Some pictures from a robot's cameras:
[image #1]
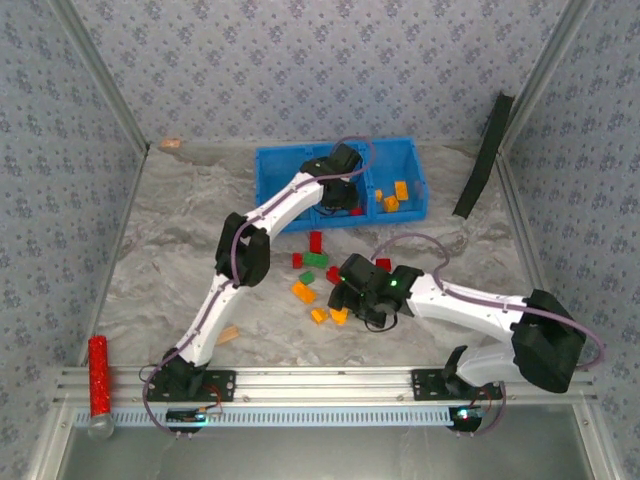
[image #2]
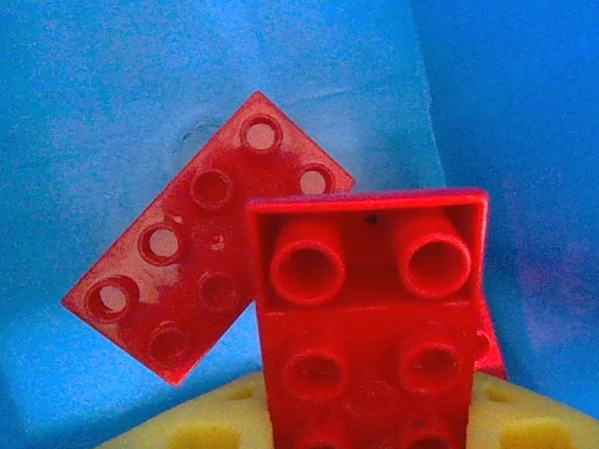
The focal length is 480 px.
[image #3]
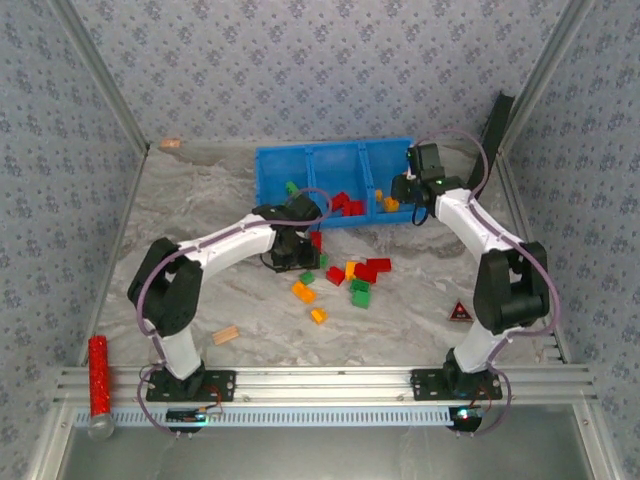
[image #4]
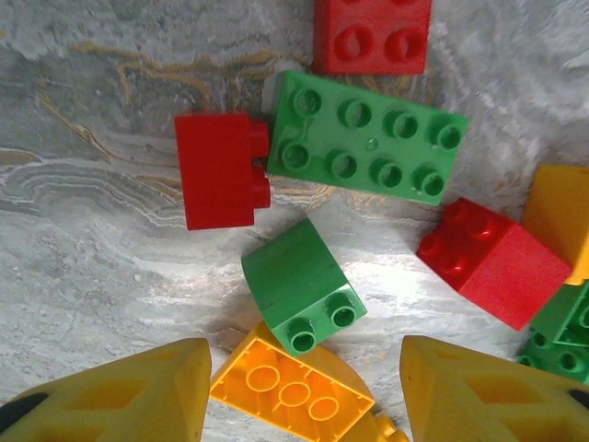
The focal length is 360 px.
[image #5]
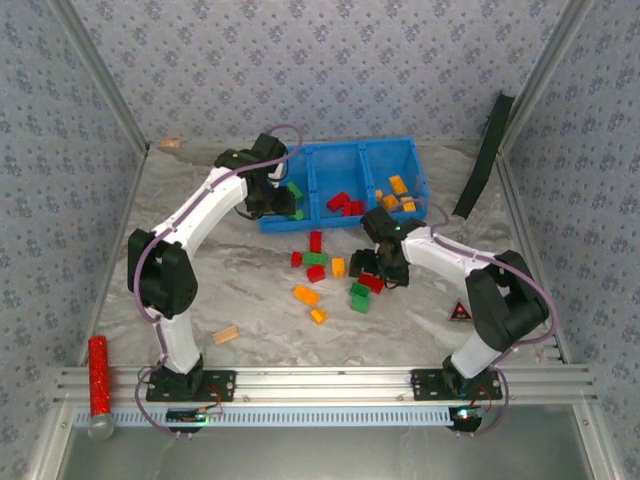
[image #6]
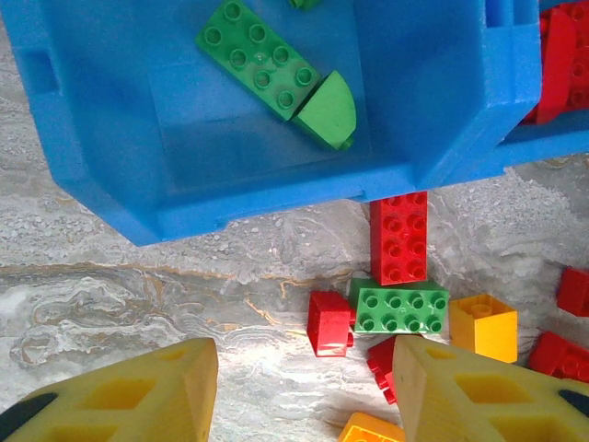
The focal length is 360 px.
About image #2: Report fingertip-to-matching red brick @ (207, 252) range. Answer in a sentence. The distance from the fingertips to the matching red brick @ (207, 252) is 4.7 centimetres.
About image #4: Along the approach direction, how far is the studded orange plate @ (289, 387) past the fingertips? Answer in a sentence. The forward offset of the studded orange plate @ (289, 387) from the gripper's fingertips along the gripper's pointing direction is 3.5 centimetres.
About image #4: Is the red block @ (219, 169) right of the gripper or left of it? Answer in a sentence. Relative to my fingers, the red block @ (219, 169) is on my left.
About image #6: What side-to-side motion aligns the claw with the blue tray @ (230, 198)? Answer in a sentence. The lateral move that lines the hand up with the blue tray @ (230, 198) is 3.5 centimetres left.
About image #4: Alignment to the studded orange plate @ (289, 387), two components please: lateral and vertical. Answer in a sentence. To aim the arm at the studded orange plate @ (289, 387), jog it 0.6 centimetres left and 5.3 centimetres down.
